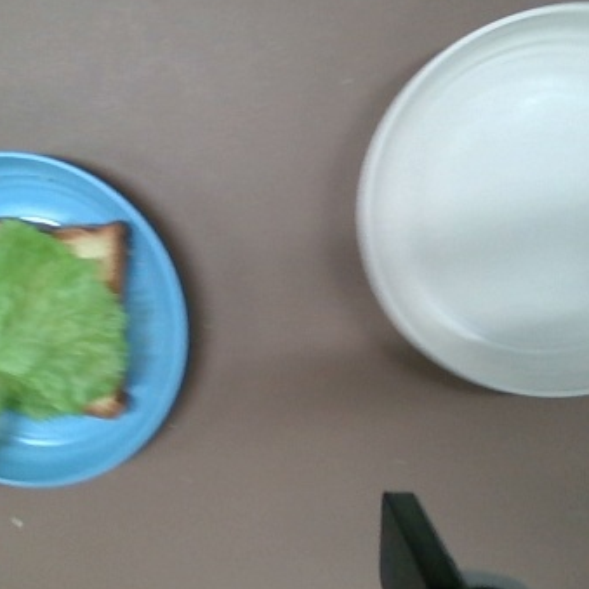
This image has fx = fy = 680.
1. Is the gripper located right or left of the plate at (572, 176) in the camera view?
Left.
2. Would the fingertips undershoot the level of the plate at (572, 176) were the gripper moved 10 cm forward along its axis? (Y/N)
Y.
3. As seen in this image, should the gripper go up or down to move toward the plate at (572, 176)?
Up.
